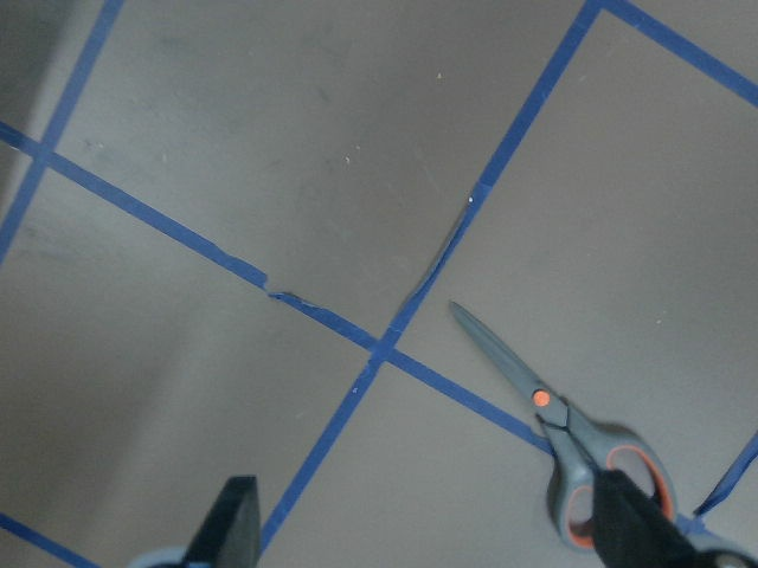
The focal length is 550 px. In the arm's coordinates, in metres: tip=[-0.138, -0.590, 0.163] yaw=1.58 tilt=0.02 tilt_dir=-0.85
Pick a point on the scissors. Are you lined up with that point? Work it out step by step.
Scissors: pixel (588, 446)
Going straight down, the gripper lands at: (407, 345)
Offset right in the picture ~ 0.110 m
Offset up in the picture ~ -0.064 m
Picture right, in the arm's axes = (cos(yaw), sin(yaw)) = (cos(1.58), sin(1.58)) = (-0.009, 1.000)
Picture up, in the arm's axes = (-sin(yaw), cos(yaw)) = (-1.000, -0.009)
Move = offset right * picture right + offset up * picture up = 0.110 * (-0.009, 1.000) + (-0.064) * (-1.000, -0.009) = (0.063, 0.111) m
New position = tip + move = (-0.138, -0.590) + (0.063, 0.111) = (-0.075, -0.479) m
Length of the move = sqrt(0.063**2 + 0.111**2) = 0.128 m
Lined up (within 0.02 m)? 0.128 >= 0.02, so no
